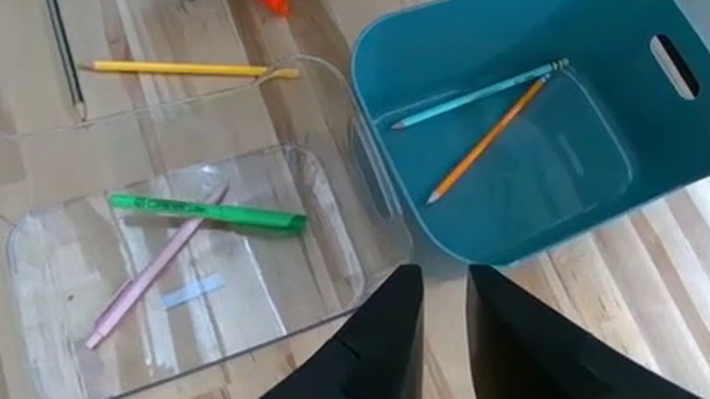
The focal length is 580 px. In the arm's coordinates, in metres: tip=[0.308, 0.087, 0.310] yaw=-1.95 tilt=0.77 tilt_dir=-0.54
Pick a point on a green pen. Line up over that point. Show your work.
Green pen: at (248, 216)
Going straight down, the gripper lands at: (341, 393)
Gap right in the picture ≈ -0.075 m
Gap up in the picture ≈ 0.124 m
Picture right, in the arm's axes = (cos(yaw), sin(yaw)) = (cos(-1.95), sin(-1.95)) = (-0.370, -0.929)
Picture up, in the arm's axes = (-sin(yaw), cos(yaw)) = (0.929, -0.370)
Move = gap right × picture right + gap up × picture up = -0.075 × (-0.370, -0.929) + 0.124 × (0.929, -0.370) = (0.143, 0.024) m
Target = tip + move = (0.308, 0.087) + (0.143, 0.024) = (0.451, 0.111) m
Distance to move = √(0.143² + 0.024²) = 0.145 m
Lined up already (within 0.02 m)? 0.145 ≥ 0.02, so no
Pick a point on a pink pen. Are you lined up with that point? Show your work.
Pink pen: at (136, 285)
Going straight down, the gripper lands at: (341, 393)
Gap right in the picture ≈ -0.147 m
Gap up in the picture ≈ 0.069 m
Picture right, in the arm's axes = (cos(yaw), sin(yaw)) = (cos(-1.95), sin(-1.95)) = (-0.370, -0.929)
Picture up, in the arm's axes = (-sin(yaw), cos(yaw)) = (0.929, -0.370)
Move = gap right × picture right + gap up × picture up = -0.147 × (-0.370, -0.929) + 0.069 × (0.929, -0.370) = (0.118, 0.111) m
Target = tip + move = (0.308, 0.087) + (0.118, 0.111) = (0.426, 0.198) m
Distance to move = √(0.118² + 0.111²) = 0.162 m
Lined up (within 0.02 m)? 0.162 ≥ 0.02, so no
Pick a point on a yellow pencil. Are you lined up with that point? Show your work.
Yellow pencil: at (101, 66)
Going straight down, the gripper lands at: (341, 393)
Gap right in the picture ≈ -0.202 m
Gap up in the picture ≈ 0.242 m
Picture right, in the arm's axes = (cos(yaw), sin(yaw)) = (cos(-1.95), sin(-1.95)) = (-0.370, -0.929)
Picture up, in the arm's axes = (-sin(yaw), cos(yaw)) = (0.929, -0.370)
Move = gap right × picture right + gap up × picture up = -0.202 × (-0.370, -0.929) + 0.242 × (0.929, -0.370) = (0.300, 0.098) m
Target = tip + move = (0.308, 0.087) + (0.300, 0.098) = (0.608, 0.185) m
Distance to move = √(0.300² + 0.098²) = 0.316 m
Lined up (within 0.02 m)? 0.316 ≥ 0.02, so no
